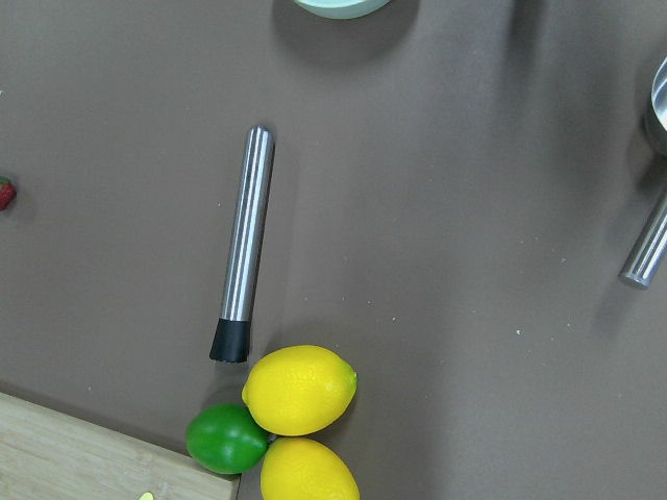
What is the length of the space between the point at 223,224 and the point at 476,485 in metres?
0.305

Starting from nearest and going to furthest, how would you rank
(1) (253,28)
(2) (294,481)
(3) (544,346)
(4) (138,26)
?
(2) (294,481) → (3) (544,346) → (1) (253,28) → (4) (138,26)

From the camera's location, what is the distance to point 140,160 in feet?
1.538

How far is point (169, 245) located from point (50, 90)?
21.9 centimetres

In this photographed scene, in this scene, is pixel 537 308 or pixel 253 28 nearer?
pixel 537 308

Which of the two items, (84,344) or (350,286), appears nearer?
(350,286)

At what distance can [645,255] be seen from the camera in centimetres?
31.2

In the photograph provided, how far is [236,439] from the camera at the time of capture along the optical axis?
1.244ft

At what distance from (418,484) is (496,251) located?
198 mm

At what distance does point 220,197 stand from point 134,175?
0.095 metres

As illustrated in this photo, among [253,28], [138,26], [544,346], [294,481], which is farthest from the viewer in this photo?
[138,26]

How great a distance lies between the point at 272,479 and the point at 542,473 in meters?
0.205

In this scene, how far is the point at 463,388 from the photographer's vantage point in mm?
385

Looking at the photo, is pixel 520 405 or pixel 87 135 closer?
pixel 520 405

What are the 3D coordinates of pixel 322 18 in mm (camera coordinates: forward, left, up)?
(437, 11, 209)

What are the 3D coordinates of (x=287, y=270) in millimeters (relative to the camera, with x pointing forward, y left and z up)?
(426, 42, -19)

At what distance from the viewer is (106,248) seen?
18.52 inches

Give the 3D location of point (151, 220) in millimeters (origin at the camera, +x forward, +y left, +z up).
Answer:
(461, 175, 27)

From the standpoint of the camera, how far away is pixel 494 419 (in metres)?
0.378

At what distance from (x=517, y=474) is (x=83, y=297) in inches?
16.51

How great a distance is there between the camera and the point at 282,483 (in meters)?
0.353

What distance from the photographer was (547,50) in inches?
15.32

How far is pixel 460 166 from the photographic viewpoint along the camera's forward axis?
39.9 cm
